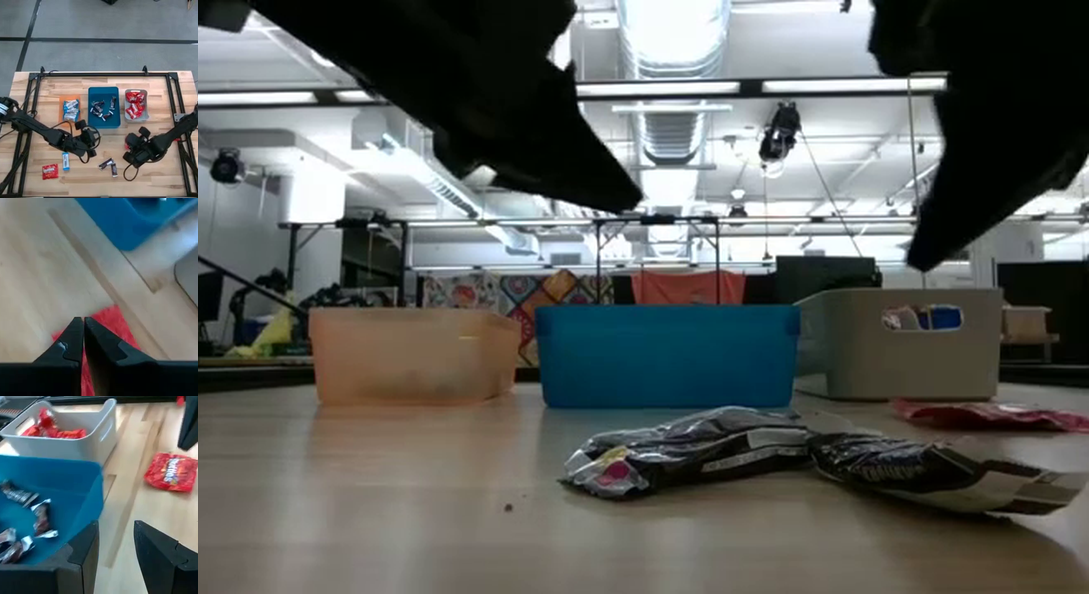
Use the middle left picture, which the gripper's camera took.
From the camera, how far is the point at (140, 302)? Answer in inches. Approximately 8.1 inches
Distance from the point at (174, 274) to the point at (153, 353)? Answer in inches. Approximately 3.7 inches
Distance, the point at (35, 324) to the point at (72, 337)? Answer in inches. Approximately 4.5 inches
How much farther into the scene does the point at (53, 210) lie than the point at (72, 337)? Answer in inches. Approximately 5.4 inches
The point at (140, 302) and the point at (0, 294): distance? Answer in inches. Approximately 5.9 inches
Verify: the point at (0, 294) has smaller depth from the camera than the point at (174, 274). Yes
